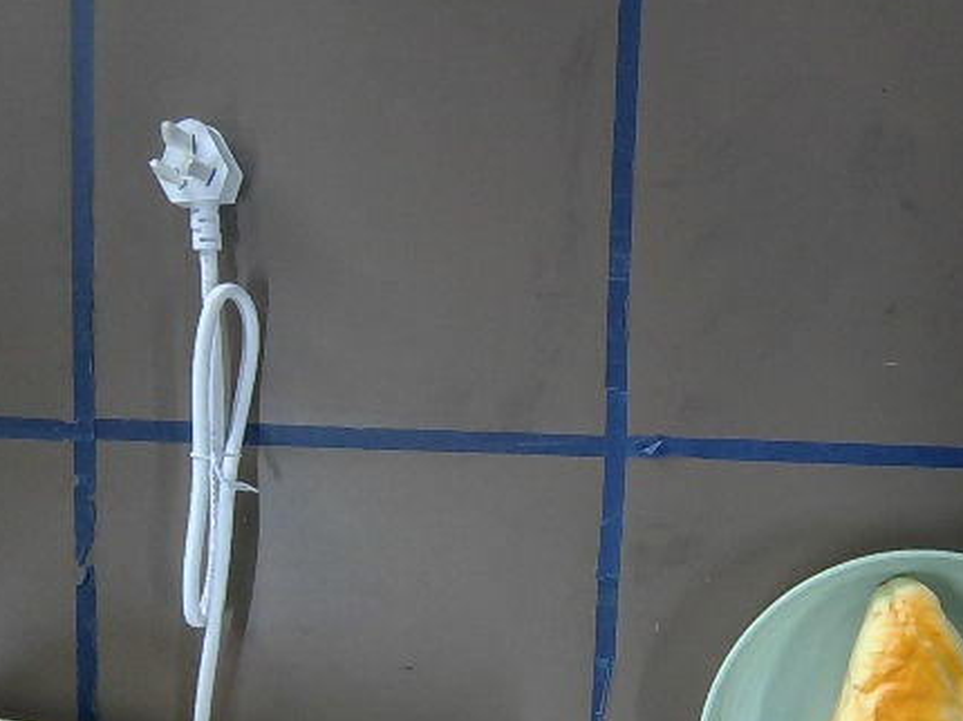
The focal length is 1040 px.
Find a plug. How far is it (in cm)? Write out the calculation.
Pixel: (200, 178)
Opposite edges: (169, 197), (234, 163)
Apparent span = sqrt((234 - 169)^2 + (197 - 163)^2) = 73 px
Physical span ≈ 3.2 cm
Depth = focal length * physical span / apparent span = 1040 * 3.2 / 73 = 45.6 cm
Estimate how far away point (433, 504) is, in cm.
48.3
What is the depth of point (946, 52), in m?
0.463
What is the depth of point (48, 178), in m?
0.466
